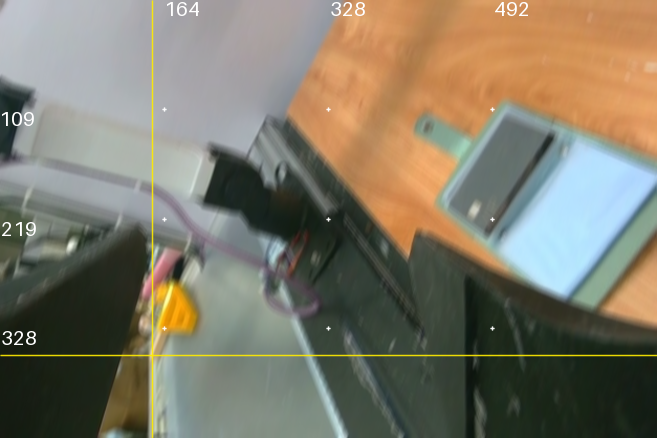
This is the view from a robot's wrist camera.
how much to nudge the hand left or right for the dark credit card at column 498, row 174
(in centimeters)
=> Maybe 16.0 cm right.
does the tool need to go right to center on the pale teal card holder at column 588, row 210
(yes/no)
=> Yes
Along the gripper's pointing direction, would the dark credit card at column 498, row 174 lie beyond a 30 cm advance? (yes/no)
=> No
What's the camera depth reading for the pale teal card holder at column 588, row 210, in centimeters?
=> Maybe 27.5 cm.
